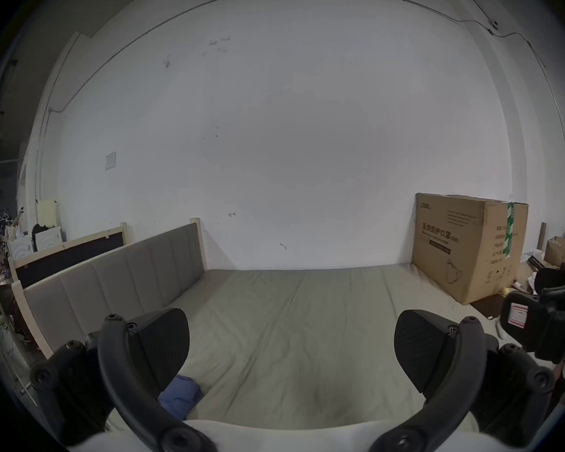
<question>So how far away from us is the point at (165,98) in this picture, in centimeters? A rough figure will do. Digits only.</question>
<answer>107</answer>
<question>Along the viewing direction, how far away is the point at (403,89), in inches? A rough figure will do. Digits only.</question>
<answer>35</answer>
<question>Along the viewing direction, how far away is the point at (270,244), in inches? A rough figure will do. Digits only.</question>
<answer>48</answer>
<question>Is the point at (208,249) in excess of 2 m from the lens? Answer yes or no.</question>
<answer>no</answer>
